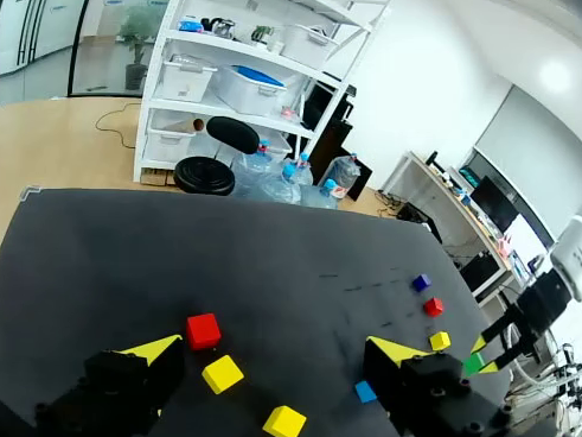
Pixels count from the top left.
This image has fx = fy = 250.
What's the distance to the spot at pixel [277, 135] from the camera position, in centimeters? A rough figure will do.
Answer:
about 184 cm
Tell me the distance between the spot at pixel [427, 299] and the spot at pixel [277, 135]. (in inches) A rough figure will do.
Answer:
about 64 in
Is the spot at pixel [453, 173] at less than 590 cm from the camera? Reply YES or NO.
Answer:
YES
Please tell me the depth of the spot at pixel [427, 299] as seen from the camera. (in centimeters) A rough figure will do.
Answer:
about 52 cm
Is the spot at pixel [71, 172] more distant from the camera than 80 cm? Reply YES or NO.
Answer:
YES
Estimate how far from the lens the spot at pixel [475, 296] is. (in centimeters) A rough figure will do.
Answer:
about 189 cm
